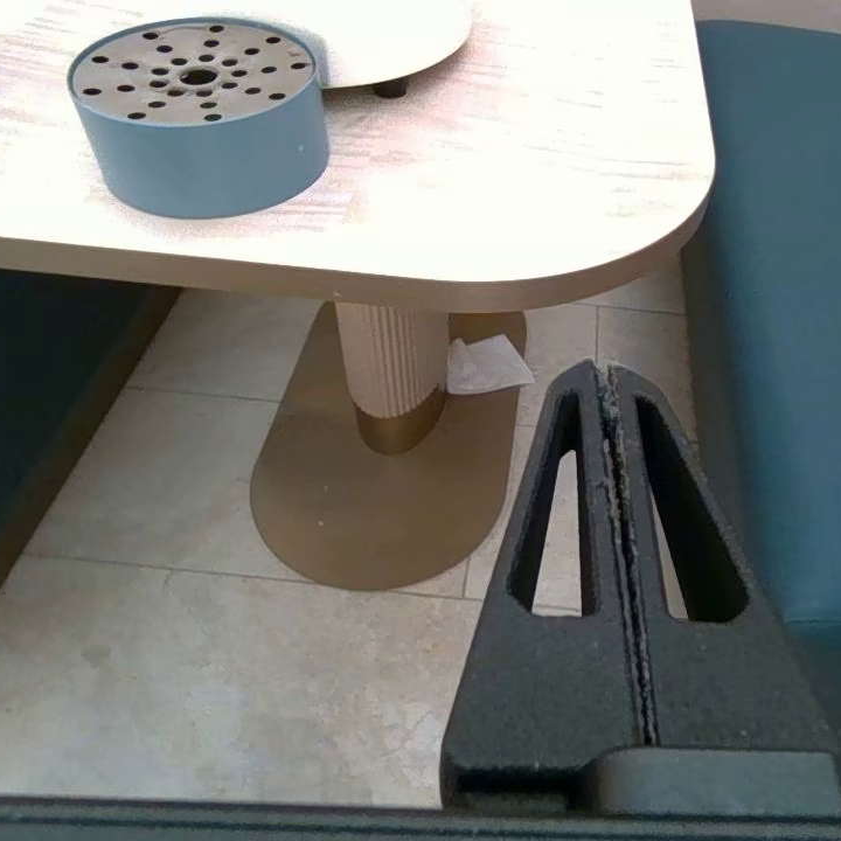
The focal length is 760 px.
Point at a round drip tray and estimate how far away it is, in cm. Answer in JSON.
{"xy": [199, 110], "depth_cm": 35.7}
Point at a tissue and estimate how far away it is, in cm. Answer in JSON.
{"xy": [487, 366], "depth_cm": 126.8}
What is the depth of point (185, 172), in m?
0.36
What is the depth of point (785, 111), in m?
1.10
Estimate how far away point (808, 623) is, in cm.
60.7
